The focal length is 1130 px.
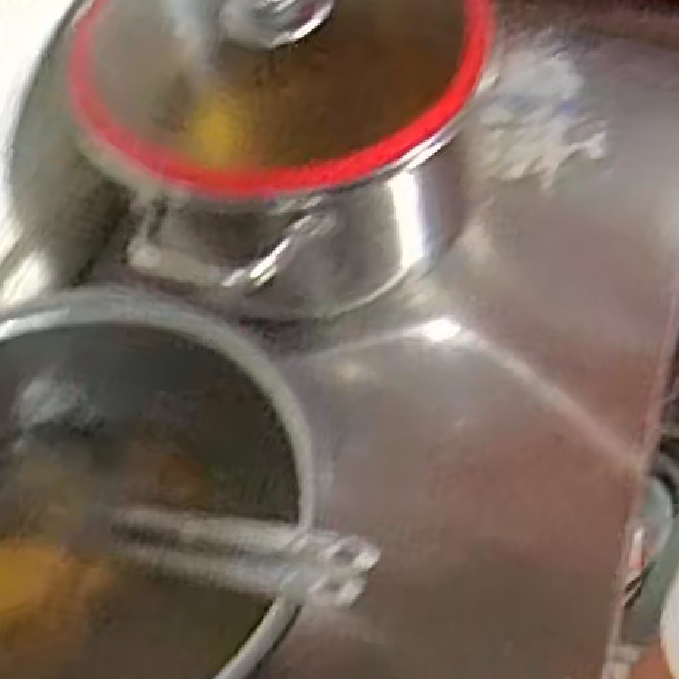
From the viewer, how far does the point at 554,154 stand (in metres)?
0.790

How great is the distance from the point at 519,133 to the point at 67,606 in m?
0.442

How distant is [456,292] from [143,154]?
25.8 centimetres

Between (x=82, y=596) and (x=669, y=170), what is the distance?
49.2cm

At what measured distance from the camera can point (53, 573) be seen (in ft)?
1.974

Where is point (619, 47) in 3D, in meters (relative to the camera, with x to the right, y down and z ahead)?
(0.214, -0.222, 0.858)

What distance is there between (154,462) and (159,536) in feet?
0.292

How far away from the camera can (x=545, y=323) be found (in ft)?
2.674

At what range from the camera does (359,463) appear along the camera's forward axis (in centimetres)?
81.2

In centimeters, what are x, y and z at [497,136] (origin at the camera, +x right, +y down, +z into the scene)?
(11.3, -14.3, 80.3)

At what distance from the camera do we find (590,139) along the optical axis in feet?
2.604

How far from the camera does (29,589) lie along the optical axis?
58.8cm

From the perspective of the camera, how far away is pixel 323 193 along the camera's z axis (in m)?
0.613

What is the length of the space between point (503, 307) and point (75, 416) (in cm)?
31.3

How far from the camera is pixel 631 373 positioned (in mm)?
827

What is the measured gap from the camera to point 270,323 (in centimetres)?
70.1

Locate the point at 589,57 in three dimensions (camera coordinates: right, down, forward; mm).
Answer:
(189, -212, 850)
